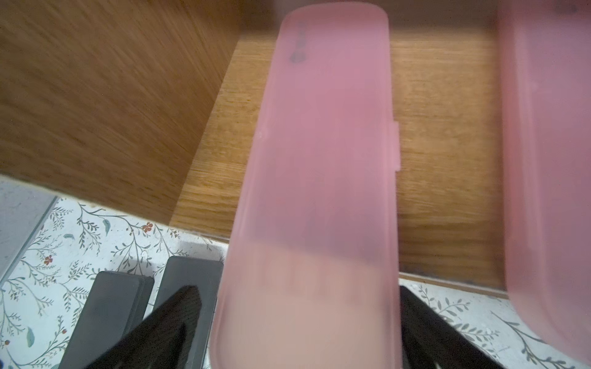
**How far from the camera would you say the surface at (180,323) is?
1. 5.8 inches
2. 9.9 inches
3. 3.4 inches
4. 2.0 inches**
3.

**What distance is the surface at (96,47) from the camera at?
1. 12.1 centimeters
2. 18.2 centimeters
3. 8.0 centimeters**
3.

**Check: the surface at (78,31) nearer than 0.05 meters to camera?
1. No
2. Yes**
1.

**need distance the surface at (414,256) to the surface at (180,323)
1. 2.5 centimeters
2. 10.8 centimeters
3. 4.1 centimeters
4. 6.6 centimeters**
2.

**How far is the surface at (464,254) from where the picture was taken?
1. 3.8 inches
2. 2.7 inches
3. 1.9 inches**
1.

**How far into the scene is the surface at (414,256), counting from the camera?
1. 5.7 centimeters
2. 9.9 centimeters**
2.

